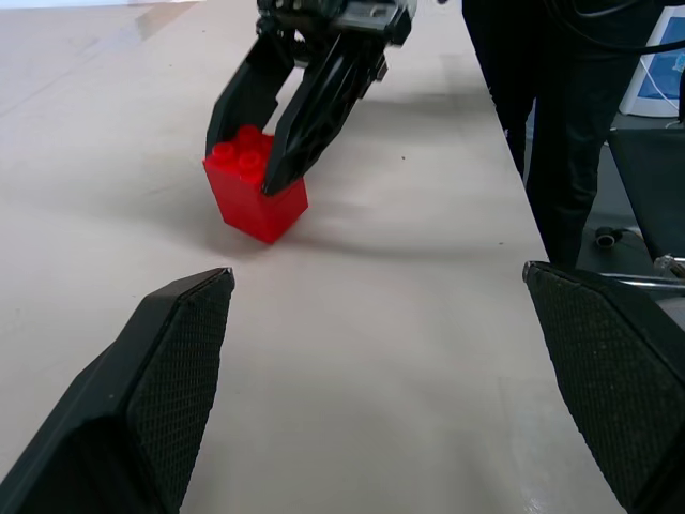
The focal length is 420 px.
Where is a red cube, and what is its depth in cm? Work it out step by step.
Position in the image: (237, 163)
Endpoints: (223, 142), (285, 231)
Apparent size = sqrt((285 - 223)^2 + (231 - 142)^2) = 108 px
Physical size ≈ 4.8 cm
Distance = focal length * physical size / apparent size = 420 * 4.8 / 108 = 18.7 cm
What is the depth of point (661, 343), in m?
0.06
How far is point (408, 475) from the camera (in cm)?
12.3
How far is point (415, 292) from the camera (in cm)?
17.5
